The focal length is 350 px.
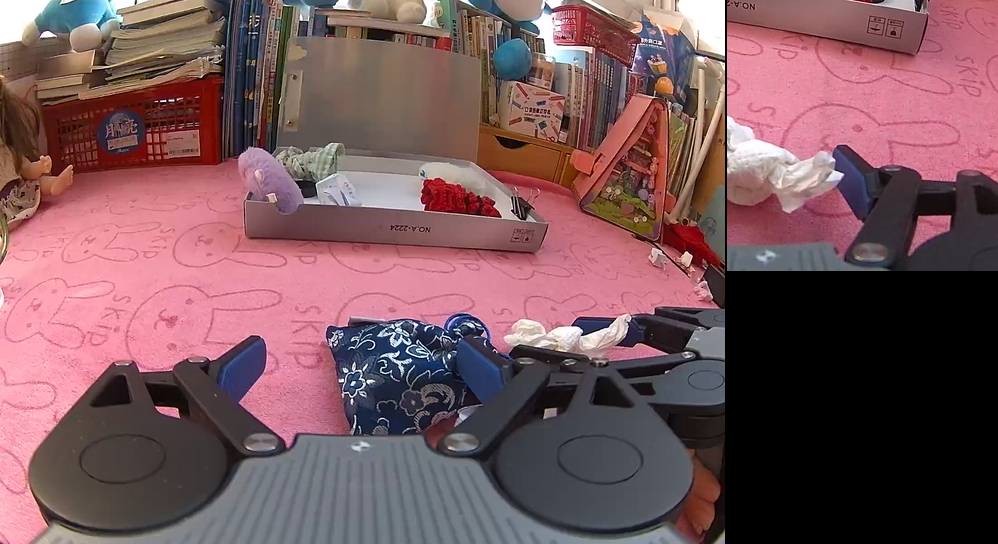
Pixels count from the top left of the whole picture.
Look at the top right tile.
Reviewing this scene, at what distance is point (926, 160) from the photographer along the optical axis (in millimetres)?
200

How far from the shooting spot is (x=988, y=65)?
287 mm

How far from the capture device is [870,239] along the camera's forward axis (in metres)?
0.070

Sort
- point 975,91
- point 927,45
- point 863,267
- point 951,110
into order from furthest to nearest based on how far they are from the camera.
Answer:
point 927,45 > point 975,91 > point 951,110 > point 863,267

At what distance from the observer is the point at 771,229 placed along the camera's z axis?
0.151m

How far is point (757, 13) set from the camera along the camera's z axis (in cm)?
25.8

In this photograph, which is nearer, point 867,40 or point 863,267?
point 863,267

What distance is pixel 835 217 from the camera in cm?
16.3

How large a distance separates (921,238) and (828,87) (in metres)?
0.118

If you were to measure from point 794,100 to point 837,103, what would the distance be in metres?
0.027

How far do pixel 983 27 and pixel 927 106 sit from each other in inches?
6.34

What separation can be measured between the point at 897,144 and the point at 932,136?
0.080 ft

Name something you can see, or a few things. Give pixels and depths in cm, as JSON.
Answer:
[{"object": "pink rabbit-print cloth", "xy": [986, 123], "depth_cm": 23.2}, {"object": "crumpled white tissue", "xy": [762, 166], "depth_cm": 12.7}]

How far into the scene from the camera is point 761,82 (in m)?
0.219

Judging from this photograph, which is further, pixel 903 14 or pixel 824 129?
pixel 903 14

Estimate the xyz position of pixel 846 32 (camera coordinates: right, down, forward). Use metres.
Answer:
(-0.011, -0.078, 0.265)

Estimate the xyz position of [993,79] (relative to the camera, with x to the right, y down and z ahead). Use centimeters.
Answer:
(10.7, -3.9, 27.2)

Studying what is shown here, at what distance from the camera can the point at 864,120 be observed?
0.213 metres
